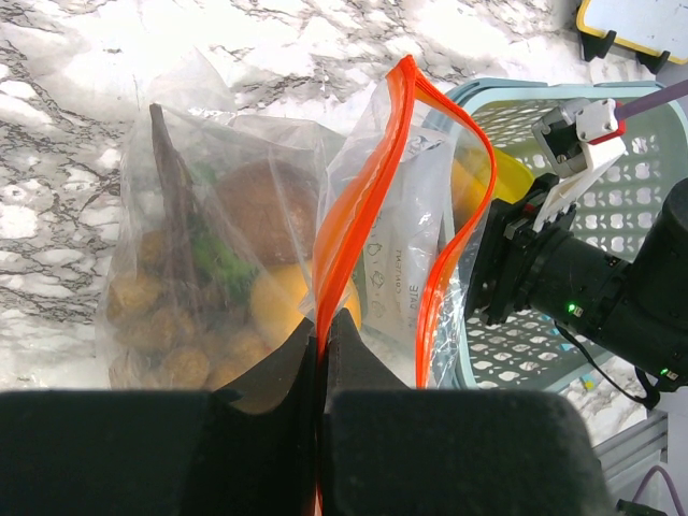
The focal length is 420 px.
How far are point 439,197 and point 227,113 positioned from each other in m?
0.199

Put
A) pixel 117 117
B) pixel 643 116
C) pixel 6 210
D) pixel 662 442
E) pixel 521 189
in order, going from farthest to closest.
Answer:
pixel 662 442 → pixel 521 189 → pixel 643 116 → pixel 117 117 → pixel 6 210

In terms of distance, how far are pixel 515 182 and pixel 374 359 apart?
37.2 centimetres

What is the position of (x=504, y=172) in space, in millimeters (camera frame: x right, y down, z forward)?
(153, -89, 410)

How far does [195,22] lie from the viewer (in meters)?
0.306

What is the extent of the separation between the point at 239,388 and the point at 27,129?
27.7 cm

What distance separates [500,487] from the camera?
0.029 m

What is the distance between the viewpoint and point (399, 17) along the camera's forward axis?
1.303ft

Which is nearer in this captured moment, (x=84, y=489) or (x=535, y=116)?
(x=84, y=489)

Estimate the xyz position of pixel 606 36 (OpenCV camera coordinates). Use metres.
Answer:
(0.318, -0.279, 0.511)

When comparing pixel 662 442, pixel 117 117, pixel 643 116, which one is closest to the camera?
pixel 117 117

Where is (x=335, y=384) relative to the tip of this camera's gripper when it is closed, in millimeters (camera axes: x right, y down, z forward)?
(5, 4, -70)

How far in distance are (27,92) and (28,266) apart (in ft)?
0.353

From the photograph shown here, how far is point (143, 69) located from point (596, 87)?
12.13 inches

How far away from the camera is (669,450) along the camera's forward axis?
721 mm

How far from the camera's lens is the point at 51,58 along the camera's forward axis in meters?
0.263

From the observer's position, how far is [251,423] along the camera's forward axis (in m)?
0.043

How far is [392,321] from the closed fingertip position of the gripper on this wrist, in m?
0.069

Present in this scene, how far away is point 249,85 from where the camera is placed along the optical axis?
329 millimetres

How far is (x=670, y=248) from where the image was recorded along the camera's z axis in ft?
0.664

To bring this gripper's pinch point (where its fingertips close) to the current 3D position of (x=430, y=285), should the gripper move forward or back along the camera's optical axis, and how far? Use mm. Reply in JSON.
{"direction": "forward", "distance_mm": 51}

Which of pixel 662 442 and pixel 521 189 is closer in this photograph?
pixel 521 189

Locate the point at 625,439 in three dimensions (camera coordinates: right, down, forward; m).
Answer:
(0.445, 0.281, 0.668)

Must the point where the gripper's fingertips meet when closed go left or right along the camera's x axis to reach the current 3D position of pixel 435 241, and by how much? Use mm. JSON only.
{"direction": "right", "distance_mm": 49}

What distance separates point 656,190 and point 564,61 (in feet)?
0.834

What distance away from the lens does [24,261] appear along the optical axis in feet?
0.864

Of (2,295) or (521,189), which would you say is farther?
(521,189)
